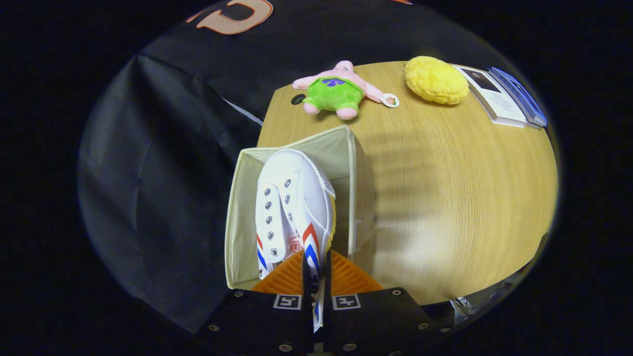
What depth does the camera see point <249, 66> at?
619 mm

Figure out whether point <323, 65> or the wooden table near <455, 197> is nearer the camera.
The wooden table near <455, 197>

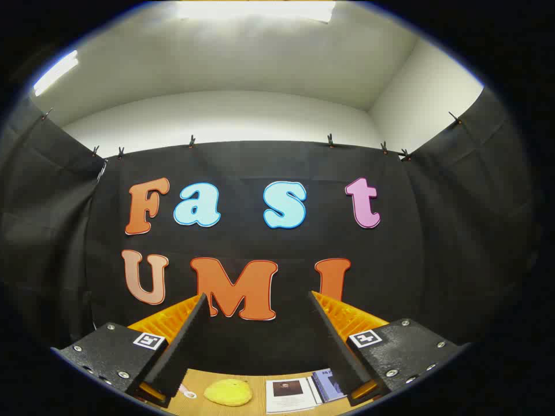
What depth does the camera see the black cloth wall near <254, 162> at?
889 mm

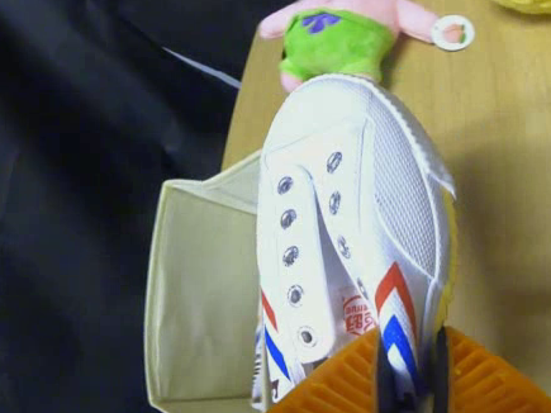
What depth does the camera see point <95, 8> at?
965 mm

